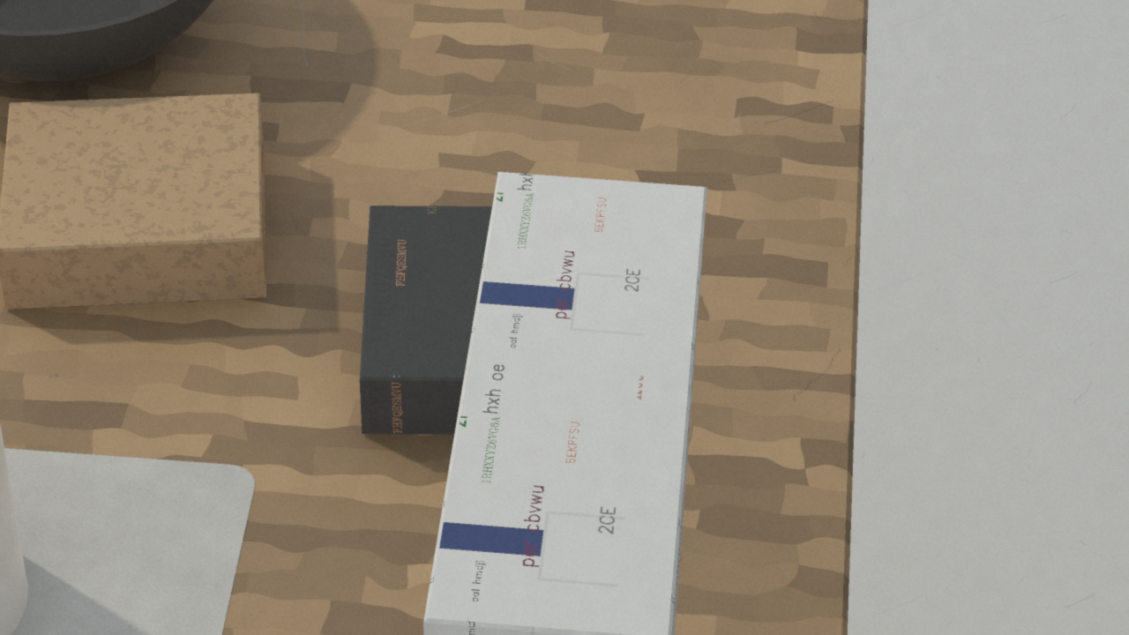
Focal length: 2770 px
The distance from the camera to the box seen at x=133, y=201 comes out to 99.1 cm.
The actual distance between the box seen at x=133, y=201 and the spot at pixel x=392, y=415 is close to 13.1 cm.
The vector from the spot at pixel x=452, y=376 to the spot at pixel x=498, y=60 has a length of 21.0 cm.
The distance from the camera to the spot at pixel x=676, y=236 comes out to 73.6 cm.
